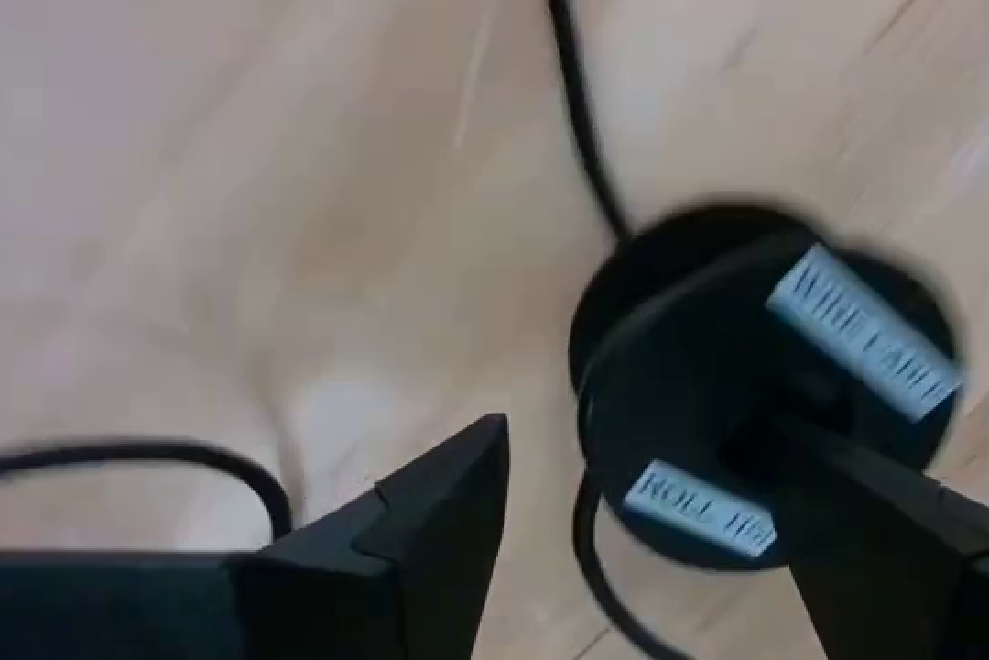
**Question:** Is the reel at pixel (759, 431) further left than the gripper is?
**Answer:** No.

